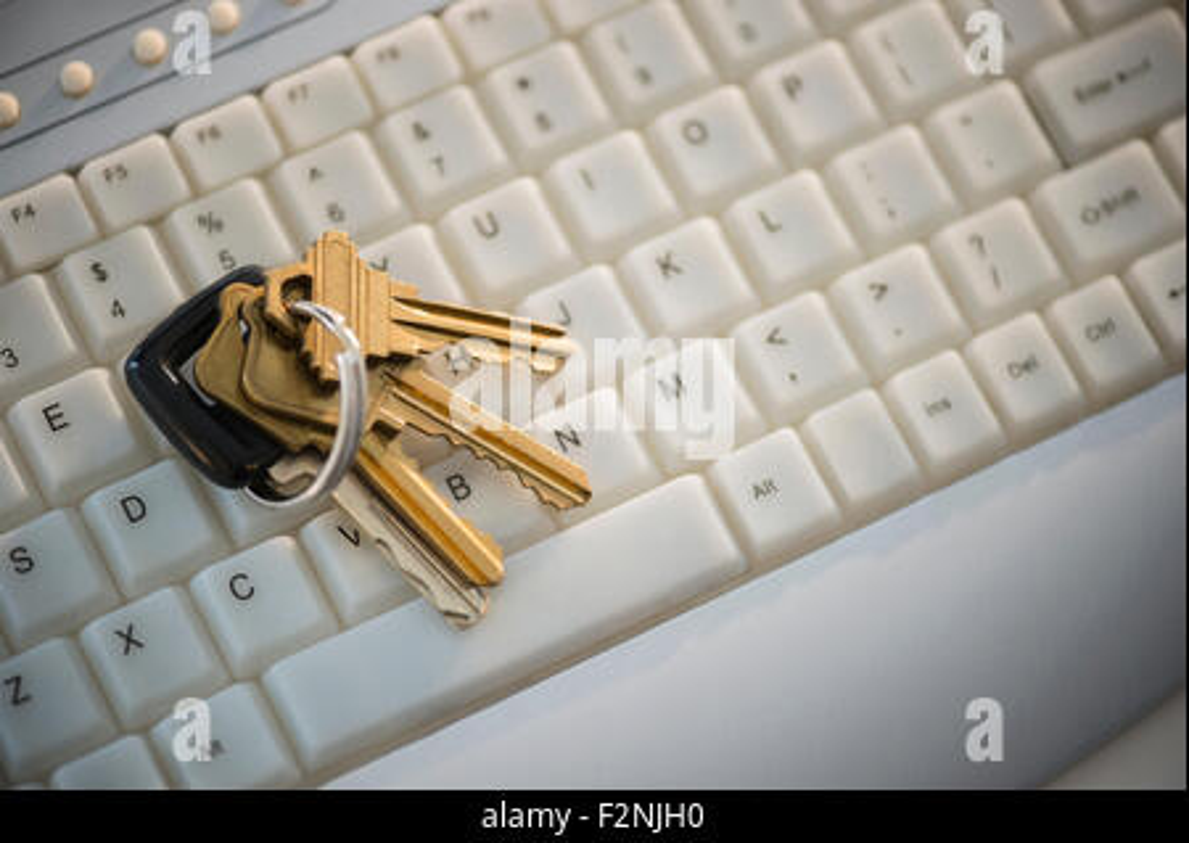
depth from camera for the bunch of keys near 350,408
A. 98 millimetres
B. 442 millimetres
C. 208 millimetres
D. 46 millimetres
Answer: C
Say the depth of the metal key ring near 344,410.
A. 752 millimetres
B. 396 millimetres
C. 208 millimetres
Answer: C
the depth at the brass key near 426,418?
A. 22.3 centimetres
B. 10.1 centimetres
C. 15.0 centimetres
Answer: A
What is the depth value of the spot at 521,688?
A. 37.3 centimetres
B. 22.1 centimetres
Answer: B
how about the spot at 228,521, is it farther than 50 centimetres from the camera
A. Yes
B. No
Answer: B
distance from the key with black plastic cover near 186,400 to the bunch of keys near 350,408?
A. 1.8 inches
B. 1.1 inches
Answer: B
